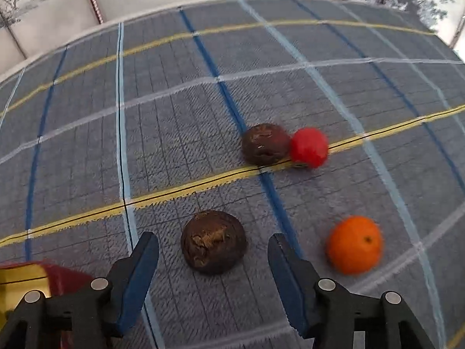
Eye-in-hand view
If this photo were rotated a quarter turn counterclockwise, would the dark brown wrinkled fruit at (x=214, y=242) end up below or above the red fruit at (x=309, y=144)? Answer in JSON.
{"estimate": "below"}
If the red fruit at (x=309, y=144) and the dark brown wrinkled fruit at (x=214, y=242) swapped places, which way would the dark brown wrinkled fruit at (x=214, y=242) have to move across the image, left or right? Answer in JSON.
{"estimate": "right"}
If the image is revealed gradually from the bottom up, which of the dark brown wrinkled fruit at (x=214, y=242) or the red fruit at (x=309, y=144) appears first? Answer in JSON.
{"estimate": "the dark brown wrinkled fruit"}
